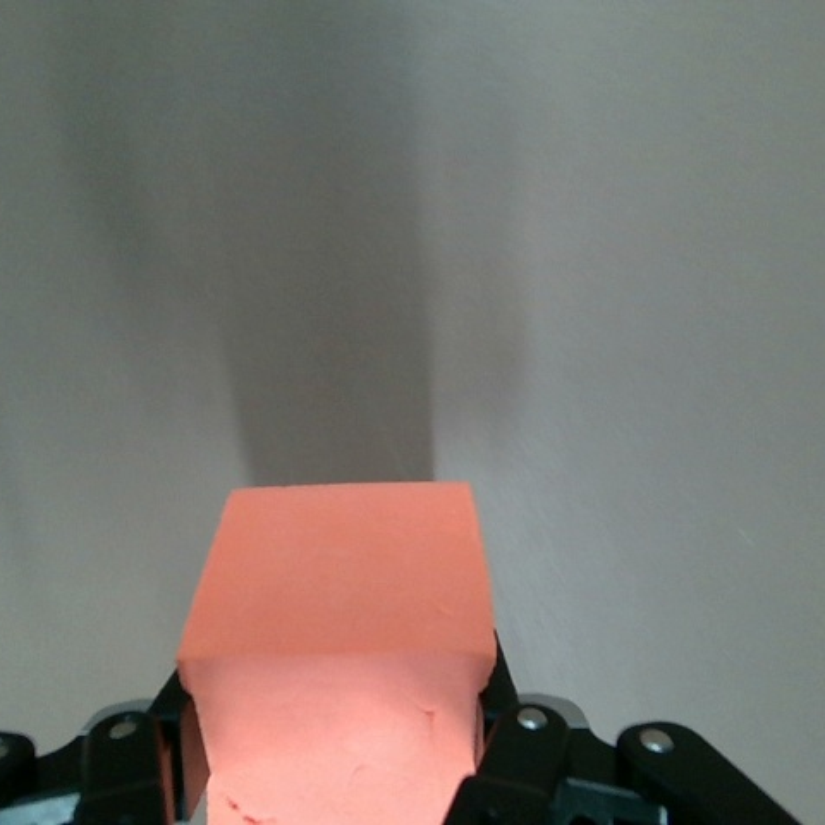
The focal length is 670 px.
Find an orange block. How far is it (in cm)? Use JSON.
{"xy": [336, 660], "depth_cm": 12.3}
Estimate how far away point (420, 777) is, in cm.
13.0
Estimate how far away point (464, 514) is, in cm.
15.9
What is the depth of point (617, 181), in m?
0.215
